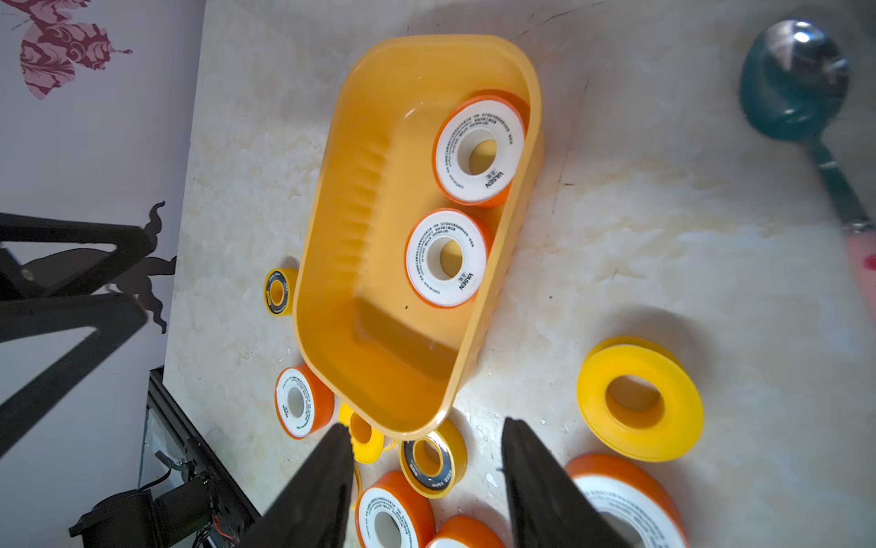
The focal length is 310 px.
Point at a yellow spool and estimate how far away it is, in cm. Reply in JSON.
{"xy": [655, 434], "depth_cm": 16.5}
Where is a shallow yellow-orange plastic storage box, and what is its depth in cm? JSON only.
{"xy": [390, 350], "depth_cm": 28.9}
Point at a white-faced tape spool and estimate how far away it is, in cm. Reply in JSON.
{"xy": [445, 227], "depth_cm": 24.0}
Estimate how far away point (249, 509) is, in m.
0.429
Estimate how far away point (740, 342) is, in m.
0.165
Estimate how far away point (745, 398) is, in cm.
16.4
